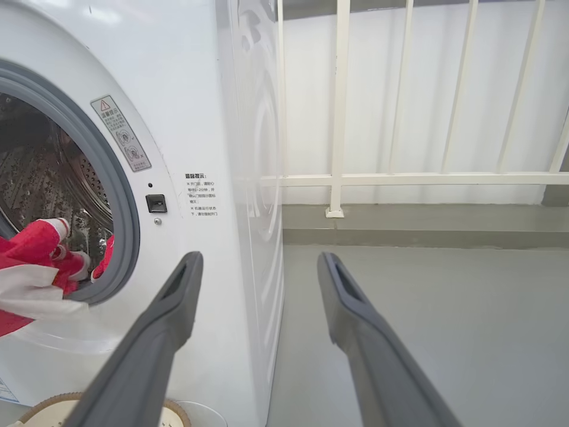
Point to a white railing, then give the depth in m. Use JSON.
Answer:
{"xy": [341, 107], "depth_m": 1.170}

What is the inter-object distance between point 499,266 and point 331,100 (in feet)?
2.772

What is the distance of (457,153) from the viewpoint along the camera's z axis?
124.3 cm

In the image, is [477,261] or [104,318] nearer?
[104,318]

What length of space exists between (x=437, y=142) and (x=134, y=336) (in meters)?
1.374

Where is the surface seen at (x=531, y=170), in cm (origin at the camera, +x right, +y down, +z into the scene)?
(98.5, -16.9, 126.2)

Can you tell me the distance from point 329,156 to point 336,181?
0.358 feet

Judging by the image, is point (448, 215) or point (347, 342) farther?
point (448, 215)

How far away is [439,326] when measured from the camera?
785mm

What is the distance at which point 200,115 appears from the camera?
10.48 inches

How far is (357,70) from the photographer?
1.175m

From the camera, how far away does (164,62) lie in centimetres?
25.2

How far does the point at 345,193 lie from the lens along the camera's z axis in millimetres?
1390

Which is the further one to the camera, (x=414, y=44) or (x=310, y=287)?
(x=414, y=44)

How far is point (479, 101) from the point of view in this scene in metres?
1.171

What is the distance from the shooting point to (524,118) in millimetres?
1191

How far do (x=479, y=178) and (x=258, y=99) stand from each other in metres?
1.124

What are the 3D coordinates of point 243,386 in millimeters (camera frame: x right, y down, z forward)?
(-59, 255, 403)
